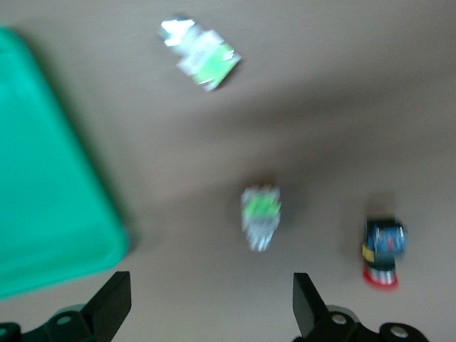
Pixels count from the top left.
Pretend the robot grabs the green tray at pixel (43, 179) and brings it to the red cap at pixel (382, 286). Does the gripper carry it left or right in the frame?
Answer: Right.
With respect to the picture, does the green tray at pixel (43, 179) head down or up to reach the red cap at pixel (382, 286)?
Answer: Down.
